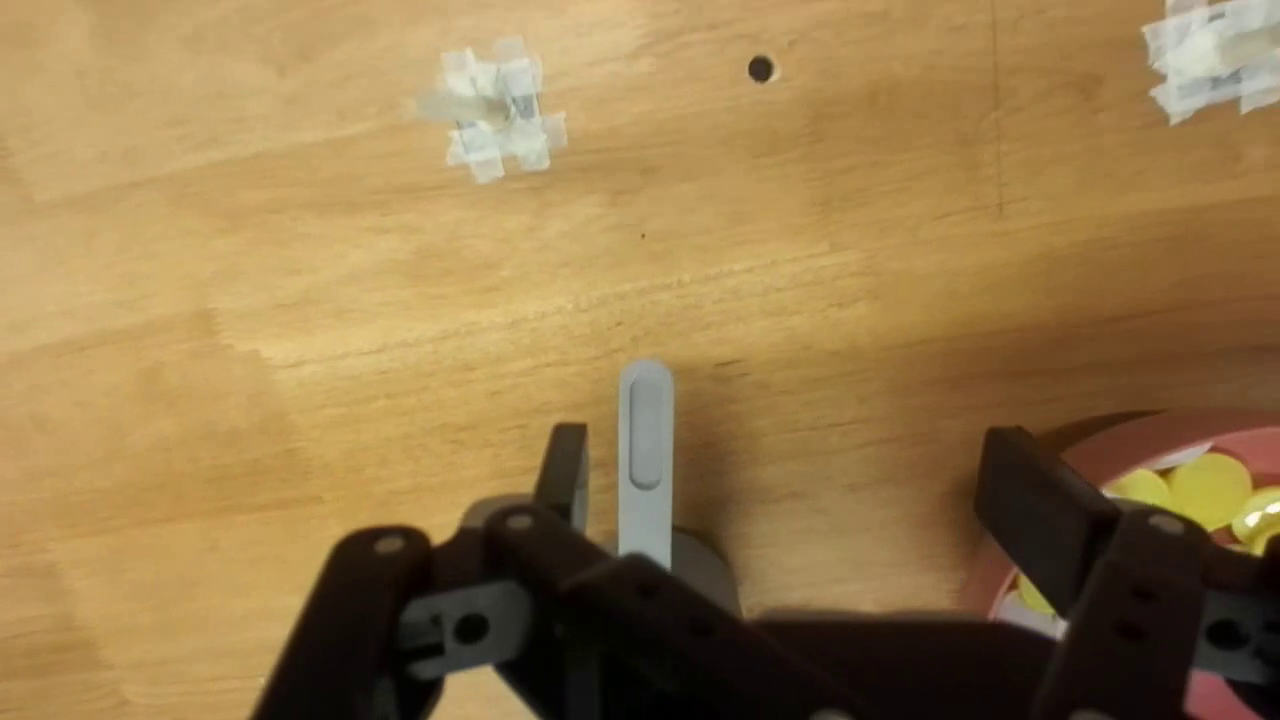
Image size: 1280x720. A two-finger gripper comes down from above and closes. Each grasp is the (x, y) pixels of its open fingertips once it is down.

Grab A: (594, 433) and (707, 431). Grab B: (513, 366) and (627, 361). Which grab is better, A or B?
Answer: A

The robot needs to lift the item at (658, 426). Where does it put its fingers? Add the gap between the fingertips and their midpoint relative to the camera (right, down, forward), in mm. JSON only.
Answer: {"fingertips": [[596, 430], [703, 432]], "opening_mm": 40, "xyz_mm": [2, 25, 274]}

